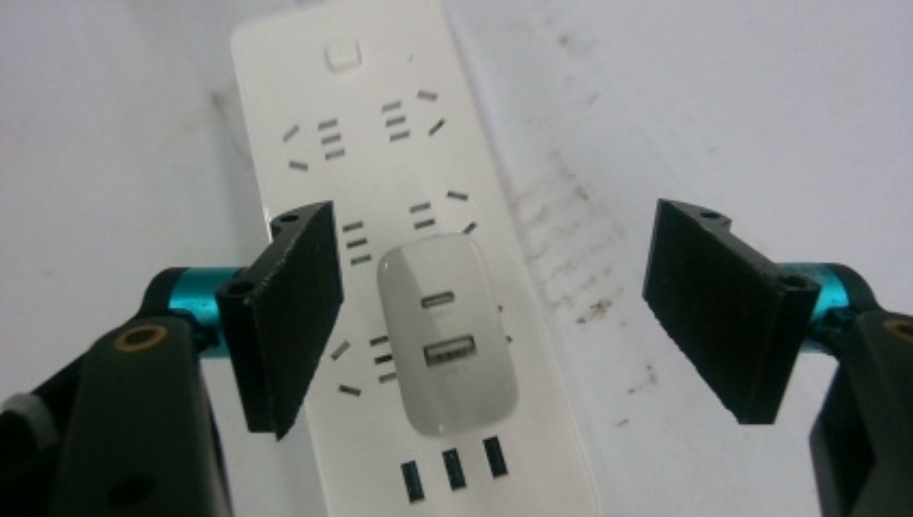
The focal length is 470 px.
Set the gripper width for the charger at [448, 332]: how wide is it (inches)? About 1.5 in across.
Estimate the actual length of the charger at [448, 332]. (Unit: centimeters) 6.6 cm or so.
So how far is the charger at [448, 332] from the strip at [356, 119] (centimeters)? They're about 8.8 cm apart.
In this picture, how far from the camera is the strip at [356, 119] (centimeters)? Looks like 17.8 cm.
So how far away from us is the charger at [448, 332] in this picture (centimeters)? About 15.8 cm.
